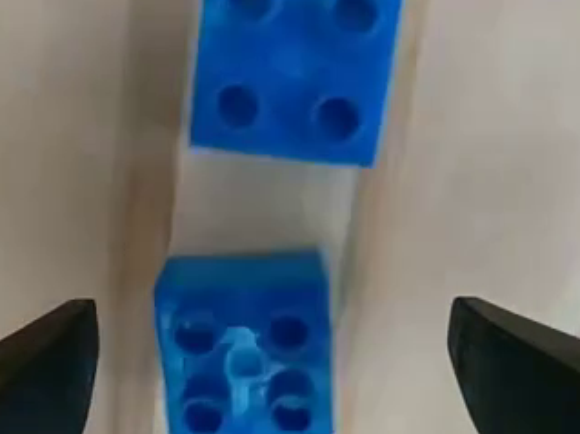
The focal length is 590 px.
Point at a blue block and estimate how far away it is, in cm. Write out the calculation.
Location: (299, 13)
Edges: (199, 49), (390, 68)
Span in the image = √((390 - 199)² + (68 - 49)²) = 192 px
Actual span ≈ 3.0 cm
Depth = focal length × actual span / span in the image = 590 × 3.0 / 192 = 9.2 cm
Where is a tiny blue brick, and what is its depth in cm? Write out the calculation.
Location: (242, 304)
Edges: (160, 350), (329, 342)
Span in the image = √((329 - 160)² + (350 - 342)²) = 169 px
Actual span ≈ 3.0 cm
Depth = focal length × actual span / span in the image = 590 × 3.0 / 169 = 10.5 cm
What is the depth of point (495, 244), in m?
0.117
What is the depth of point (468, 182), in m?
0.115
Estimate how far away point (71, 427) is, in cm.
9.3
